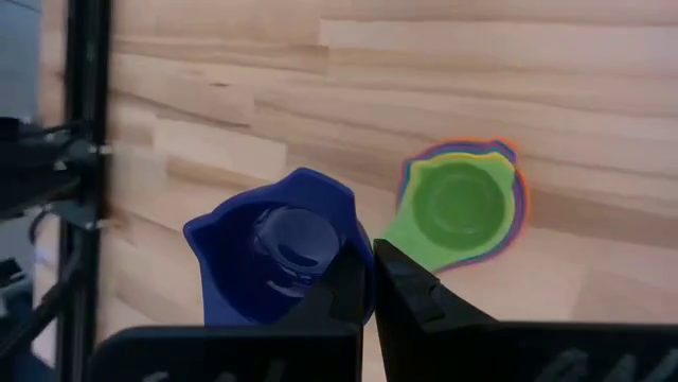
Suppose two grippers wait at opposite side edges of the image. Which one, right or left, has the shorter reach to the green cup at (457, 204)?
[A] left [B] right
B
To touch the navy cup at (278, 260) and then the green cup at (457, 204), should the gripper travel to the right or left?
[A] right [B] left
A
